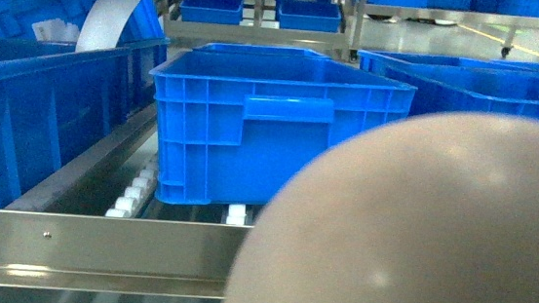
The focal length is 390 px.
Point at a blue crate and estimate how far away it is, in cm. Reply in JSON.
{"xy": [246, 118], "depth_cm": 43.9}
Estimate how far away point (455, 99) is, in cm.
54.9
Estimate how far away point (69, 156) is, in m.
0.58
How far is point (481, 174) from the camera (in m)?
0.07
